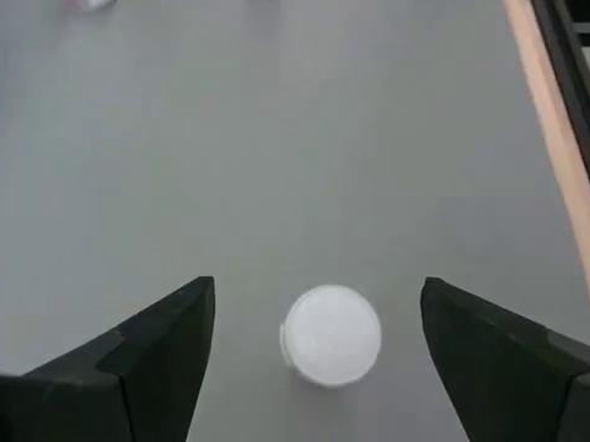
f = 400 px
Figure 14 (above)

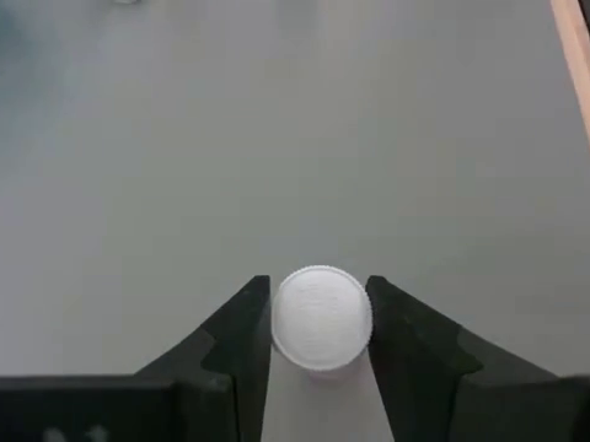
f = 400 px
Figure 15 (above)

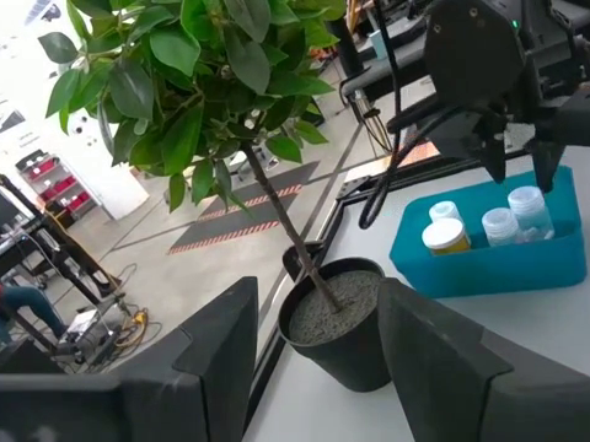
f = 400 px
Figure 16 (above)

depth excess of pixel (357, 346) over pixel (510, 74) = 3 inches
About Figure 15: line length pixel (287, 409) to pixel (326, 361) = 3 inches
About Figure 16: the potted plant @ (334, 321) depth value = 15 inches
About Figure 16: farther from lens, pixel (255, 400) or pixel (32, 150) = pixel (32, 150)
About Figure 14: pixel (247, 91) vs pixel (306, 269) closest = pixel (306, 269)
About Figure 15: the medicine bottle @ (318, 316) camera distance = 4 inches
